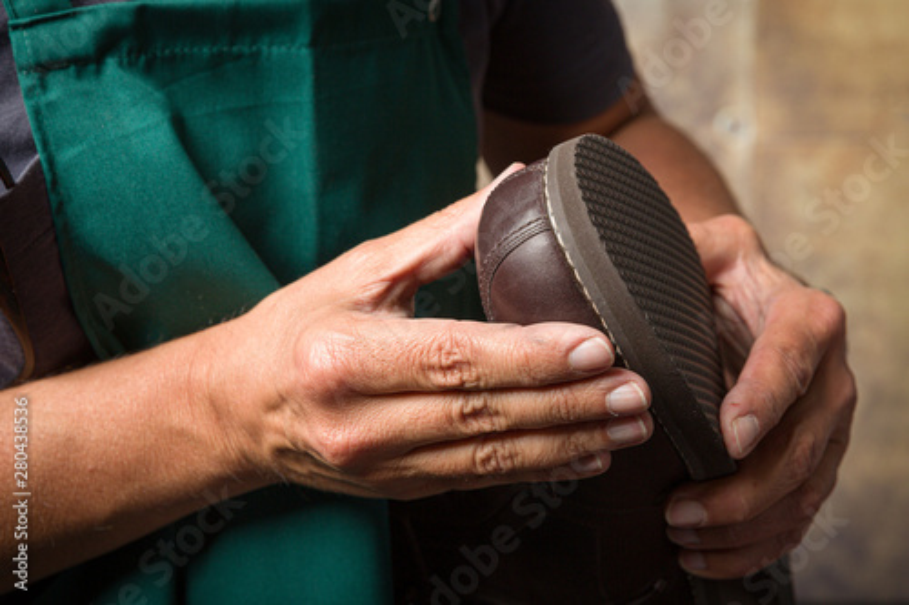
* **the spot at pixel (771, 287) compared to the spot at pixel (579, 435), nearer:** the spot at pixel (579, 435)
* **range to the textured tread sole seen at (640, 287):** 44.2 centimeters
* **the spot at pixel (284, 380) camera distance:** 46.5 centimeters
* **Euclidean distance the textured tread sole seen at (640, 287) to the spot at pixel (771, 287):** 17.8 centimeters
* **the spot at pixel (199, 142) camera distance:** 53.2 centimeters
